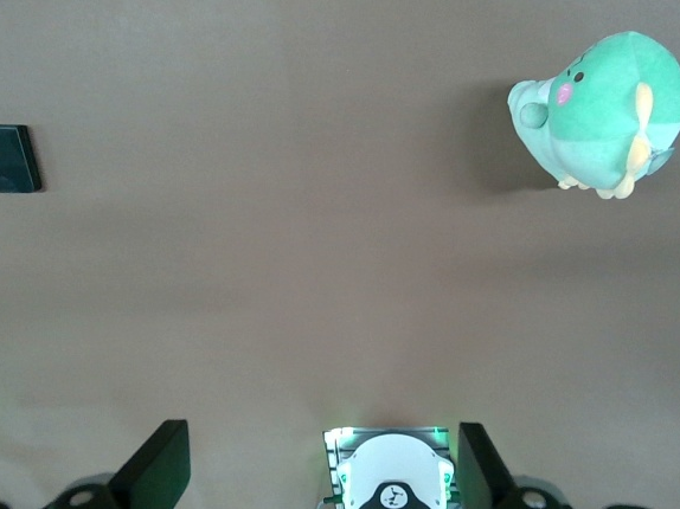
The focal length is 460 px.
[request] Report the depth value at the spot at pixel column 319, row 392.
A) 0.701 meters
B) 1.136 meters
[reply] A)
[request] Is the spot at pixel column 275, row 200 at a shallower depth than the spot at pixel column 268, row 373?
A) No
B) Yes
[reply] B)
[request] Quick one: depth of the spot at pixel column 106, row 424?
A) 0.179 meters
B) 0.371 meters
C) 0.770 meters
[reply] C)
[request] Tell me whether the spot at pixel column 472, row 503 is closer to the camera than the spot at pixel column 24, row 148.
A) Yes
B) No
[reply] A)
